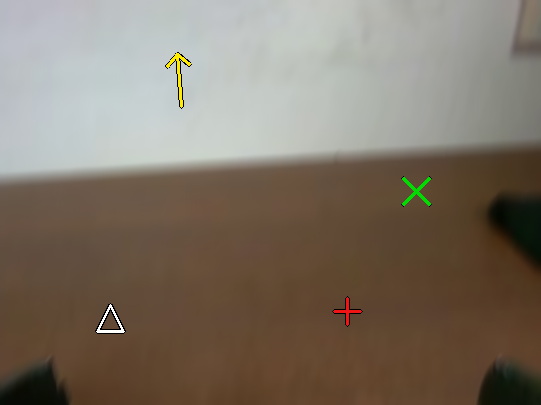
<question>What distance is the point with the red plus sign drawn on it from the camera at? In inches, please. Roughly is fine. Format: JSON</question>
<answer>{"result_in": 15}</answer>
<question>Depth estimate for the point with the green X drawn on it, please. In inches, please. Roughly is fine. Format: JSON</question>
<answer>{"result_in": 21}</answer>
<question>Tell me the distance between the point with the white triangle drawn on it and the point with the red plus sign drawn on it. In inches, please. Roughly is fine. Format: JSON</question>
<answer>{"result_in": 8}</answer>
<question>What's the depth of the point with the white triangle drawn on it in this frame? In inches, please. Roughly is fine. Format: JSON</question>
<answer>{"result_in": 15}</answer>
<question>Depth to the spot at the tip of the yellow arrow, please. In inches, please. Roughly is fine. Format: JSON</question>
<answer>{"result_in": 22}</answer>
